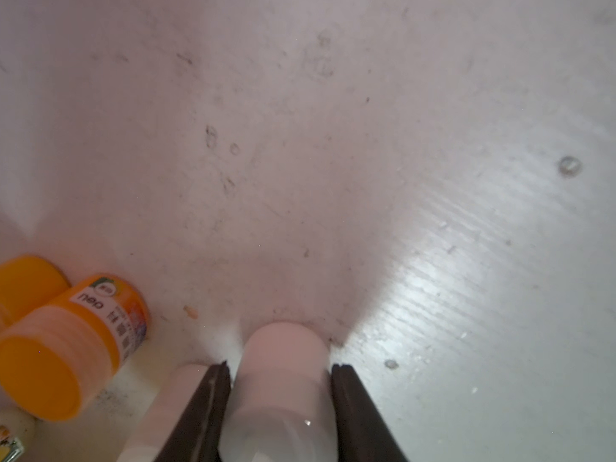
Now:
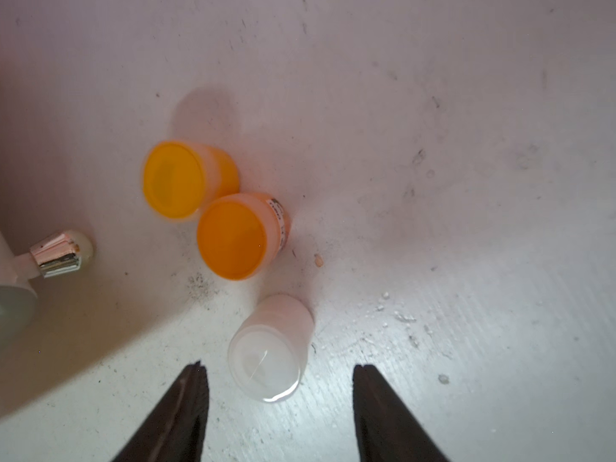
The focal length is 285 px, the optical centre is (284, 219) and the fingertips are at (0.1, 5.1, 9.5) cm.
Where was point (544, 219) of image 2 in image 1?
[390, 123]
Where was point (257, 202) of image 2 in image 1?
[49, 313]
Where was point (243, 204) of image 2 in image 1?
[18, 336]
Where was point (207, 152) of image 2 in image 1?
out of view
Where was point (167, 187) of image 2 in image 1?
out of view
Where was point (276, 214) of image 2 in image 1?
[90, 306]
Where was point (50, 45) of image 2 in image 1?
out of view
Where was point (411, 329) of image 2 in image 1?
[326, 331]
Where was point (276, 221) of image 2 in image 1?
[92, 316]
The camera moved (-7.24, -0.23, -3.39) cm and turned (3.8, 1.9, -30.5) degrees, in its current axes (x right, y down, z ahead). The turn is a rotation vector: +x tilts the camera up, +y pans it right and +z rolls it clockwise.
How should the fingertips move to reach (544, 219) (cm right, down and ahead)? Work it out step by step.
Match in image 1: (390, 123)
Lens distortion: small
With the camera's turn undone = (390, 123) rotated by (-3.8, -1.9, 30.5) degrees = (407, 206)
Shift in x = 407 - 544 = -137 px
Pixels from centre = 407 - 284 = 123 px
Depth = (focal length × move right - pixels from centre × move ahead) / shift = (285 × (-7.24) - 123 × (-3.39)) / (-137) = (-2063.4 - (-416.97)) / (-137) = -1646.43 / (-137) = 12.0 cm
Right of the camera = (x - centre x) × depth / focal length = (544 - 284) × 12.0 / 285 = 10.9 cm
Down from the camera = (y - centre y) × depth / focal length = (219 - 219) × 12.0 / 285 = 0.0 cm
From the fingertips = (right, down, depth) - fingertips = (10.9, 0.0, 12.0) - (0.1, 5.1, 9.5) = (10.8, -5.1, 2.5) cm
If I closed now, would that point be between the fingertips? no
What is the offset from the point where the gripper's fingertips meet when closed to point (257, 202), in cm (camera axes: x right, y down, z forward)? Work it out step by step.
Match in image 1: (49, 313)
Lens distortion: small
With the camera's turn undone = (49, 313) rotated by (-3.8, -1.9, 30.5) degrees = (10, 195)
Shift in x = 10 - 257 = -247 px
Pixels from centre = 10 - 284 = -274 px
Depth = (focal length × move right - pixels from centre × move ahead) / shift = (285 × (-7.24) - (-274) × (-3.39)) / (-247) = (-2063.4 - 928.86) / (-247) = -2992.26 / (-247) = 12.1 cm
Right of the camera = (x - centre x) × depth / focal length = (257 - 284) × 12.1 / 285 = -1.1 cm
Down from the camera = (y - centre y) × depth / focal length = (202 - 219) × 12.1 / 285 = -0.7 cm
From the fingertips = (right, down, depth) - fingertips = (-1.1, -0.7, 12.1) - (0.1, 5.1, 9.5) = (-1.2, -5.8, 2.6) cm
If I closed now, would that point be between the fingertips? no
